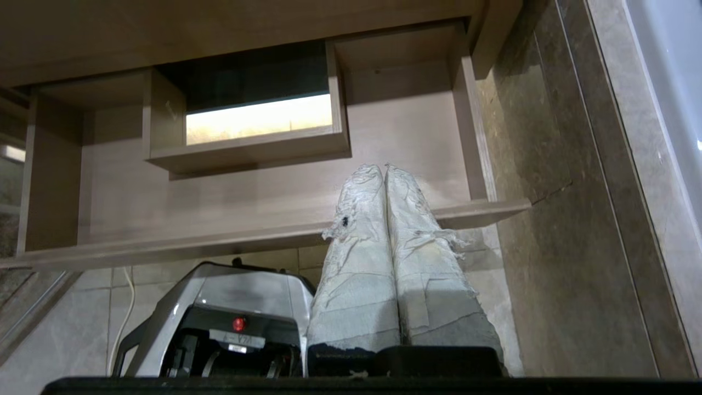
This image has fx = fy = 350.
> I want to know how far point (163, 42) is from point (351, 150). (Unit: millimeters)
About 419 mm, straight-line.
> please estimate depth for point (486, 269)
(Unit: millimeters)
Looks like 955 mm.
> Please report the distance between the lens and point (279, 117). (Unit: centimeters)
It's 87.0 cm away.
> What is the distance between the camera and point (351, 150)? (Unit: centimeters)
Somewhere near 80.1 cm.
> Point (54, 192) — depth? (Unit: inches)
30.7 in or so.
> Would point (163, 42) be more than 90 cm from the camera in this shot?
no
